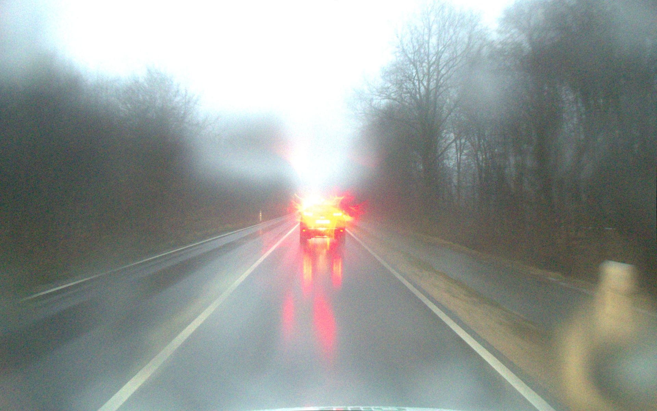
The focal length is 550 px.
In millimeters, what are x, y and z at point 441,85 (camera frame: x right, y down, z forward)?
(8211, -8470, 42270)

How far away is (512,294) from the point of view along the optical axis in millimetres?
10552

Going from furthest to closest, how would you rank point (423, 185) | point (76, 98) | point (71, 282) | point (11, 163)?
point (423, 185) > point (76, 98) > point (11, 163) > point (71, 282)

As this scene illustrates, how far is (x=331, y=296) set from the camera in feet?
65.0

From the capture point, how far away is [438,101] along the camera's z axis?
140ft

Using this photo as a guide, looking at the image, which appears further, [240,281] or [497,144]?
[497,144]

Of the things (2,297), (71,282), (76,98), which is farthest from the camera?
(76,98)

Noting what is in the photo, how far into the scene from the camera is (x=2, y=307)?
843 cm

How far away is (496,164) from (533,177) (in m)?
7.13

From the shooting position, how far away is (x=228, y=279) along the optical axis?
1012 cm

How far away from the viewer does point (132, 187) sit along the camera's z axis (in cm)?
3317

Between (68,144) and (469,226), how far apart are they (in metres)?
20.1

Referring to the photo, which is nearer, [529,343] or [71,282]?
[529,343]

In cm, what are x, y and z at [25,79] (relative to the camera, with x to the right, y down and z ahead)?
(-1128, -425, 2017)

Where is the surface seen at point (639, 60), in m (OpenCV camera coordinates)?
(8.28, -3.66, 15.00)

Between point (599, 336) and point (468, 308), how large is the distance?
4.00 metres

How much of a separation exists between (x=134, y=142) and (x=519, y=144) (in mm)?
24733

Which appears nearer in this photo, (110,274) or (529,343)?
(529,343)

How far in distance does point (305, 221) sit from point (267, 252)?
11.1 ft

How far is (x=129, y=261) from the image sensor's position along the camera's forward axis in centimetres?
1552

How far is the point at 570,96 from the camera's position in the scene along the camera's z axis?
19402mm

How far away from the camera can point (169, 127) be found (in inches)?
1575

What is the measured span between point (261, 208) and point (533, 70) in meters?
37.5
